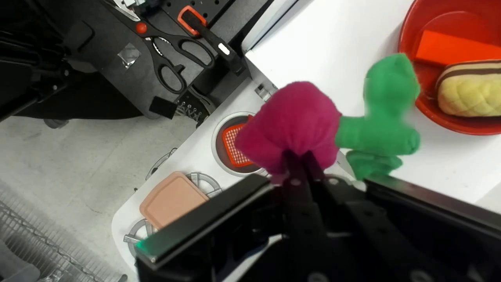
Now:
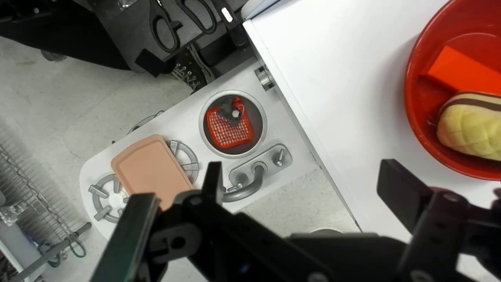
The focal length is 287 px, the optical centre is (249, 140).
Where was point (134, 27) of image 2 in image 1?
[142, 79]
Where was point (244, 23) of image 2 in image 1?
[246, 53]
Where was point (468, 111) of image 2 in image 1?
[460, 80]
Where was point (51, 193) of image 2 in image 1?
[81, 254]
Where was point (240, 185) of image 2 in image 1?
hidden
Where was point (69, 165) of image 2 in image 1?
[93, 223]
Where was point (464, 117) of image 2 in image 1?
[458, 87]
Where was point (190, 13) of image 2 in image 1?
[189, 55]
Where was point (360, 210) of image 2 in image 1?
hidden
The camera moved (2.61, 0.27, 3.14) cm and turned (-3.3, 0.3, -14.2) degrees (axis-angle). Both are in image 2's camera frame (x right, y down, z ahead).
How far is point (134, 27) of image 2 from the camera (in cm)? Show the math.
Match in image 1: (142, 79)
Lens distortion: small
Without the rotation = (142, 79) rotated by (3.3, -0.3, 14.2) degrees = (159, 36)
Parallax in x = 159 - 134 = 25 px
Pixels from centre = 159 - 249 = -90 px
Depth = (focal length * move right - pixels from centre * move ahead) / parallax = (287 * 2.61 - (-90) * 3.14) / 25 = (749.07 - (-282.6)) / 25 = 1031.67 / 25 = 41.3 cm
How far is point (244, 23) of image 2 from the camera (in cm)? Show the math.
Match in image 1: (246, 53)
Lens distortion: small
Without the rotation = (246, 53) rotated by (3.3, -0.3, 14.2) degrees = (268, 37)
Parallax in x = 268 - 244 = 24 px
Pixels from centre = 268 - 249 = 19 px
Depth = (focal length * move right - pixels from centre * move ahead) / parallax = (287 * 2.61 - 19 * 3.14) / 24 = (749.07 - 59.66) / 24 = 689.41 / 24 = 28.7 cm
